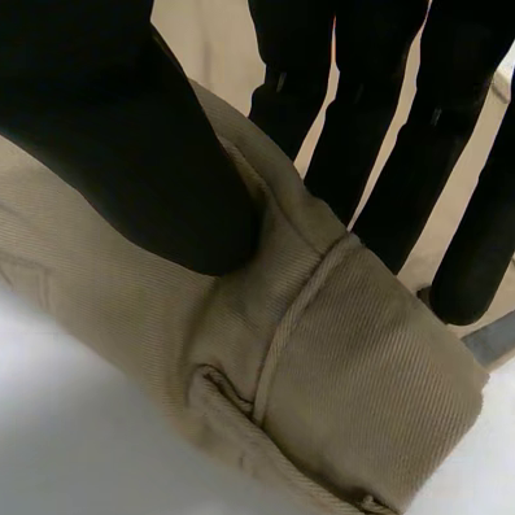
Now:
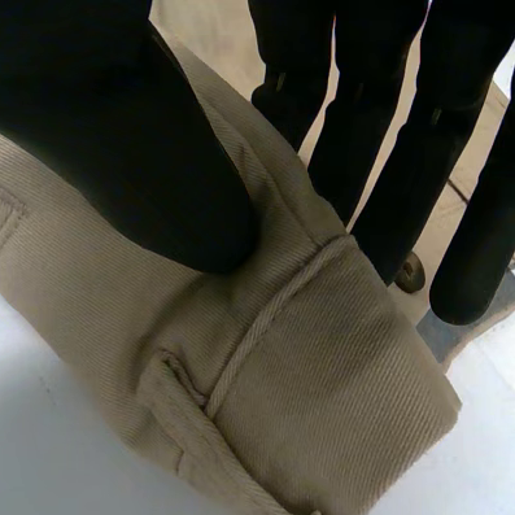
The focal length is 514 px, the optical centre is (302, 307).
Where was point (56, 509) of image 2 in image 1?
out of view
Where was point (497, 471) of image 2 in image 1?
[512, 499]
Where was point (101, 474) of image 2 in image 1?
[164, 497]
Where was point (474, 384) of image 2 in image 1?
[494, 415]
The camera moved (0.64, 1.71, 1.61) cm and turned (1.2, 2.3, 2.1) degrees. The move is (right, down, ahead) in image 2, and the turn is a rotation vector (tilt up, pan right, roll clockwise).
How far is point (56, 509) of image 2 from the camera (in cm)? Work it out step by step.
In image 1: out of view, so can't triangulate
Estimated depth ≈ 11.6 cm
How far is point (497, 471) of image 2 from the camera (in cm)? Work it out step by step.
In image 1: (512, 499)
Lens distortion: small
Corrected for the turn = (512, 499) rotated by (-1.2, -2.3, -2.1) degrees = (497, 501)
Parallax in y = 501 − 471 = 30 px
Pixels from centre = 501 − 307 = 194 px
Depth = (focal length × move down − pixels from centre × move ahead) ÷ parallax = (514 × 1.71 − 194 × 1.61) ÷ 30 = (878.94 − 312.34) ÷ 30 = 566.6 ÷ 30 = 18.9 cm
